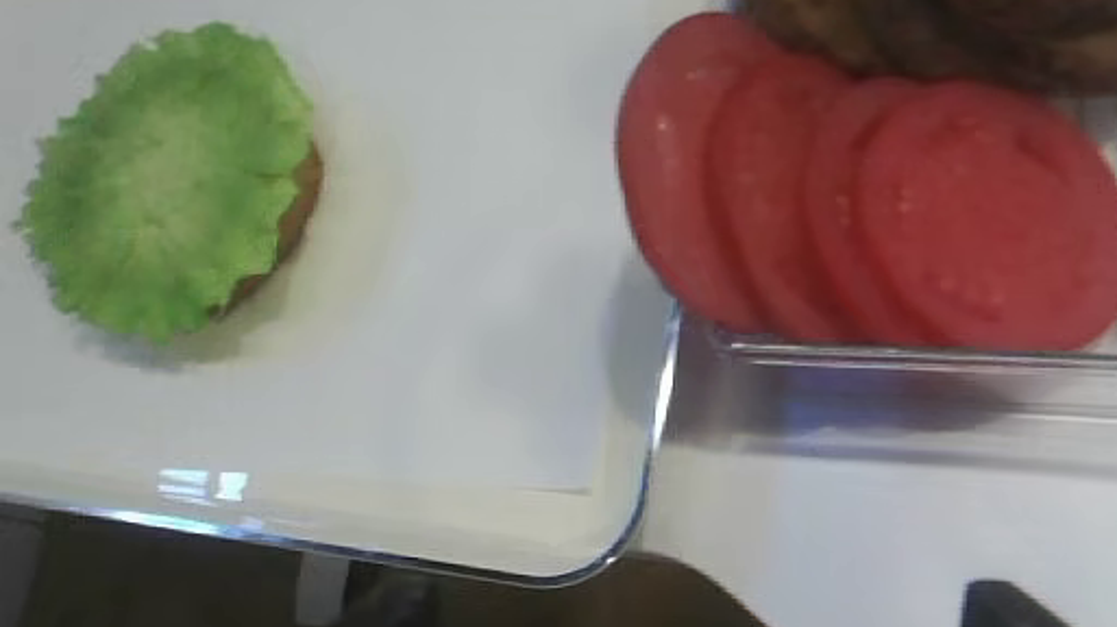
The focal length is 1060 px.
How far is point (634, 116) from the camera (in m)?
0.257
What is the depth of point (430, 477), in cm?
33.5
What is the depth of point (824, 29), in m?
0.290
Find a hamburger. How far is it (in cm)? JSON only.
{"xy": [177, 181], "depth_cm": 36.6}
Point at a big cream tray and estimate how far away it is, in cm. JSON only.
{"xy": [621, 508], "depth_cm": 31.5}
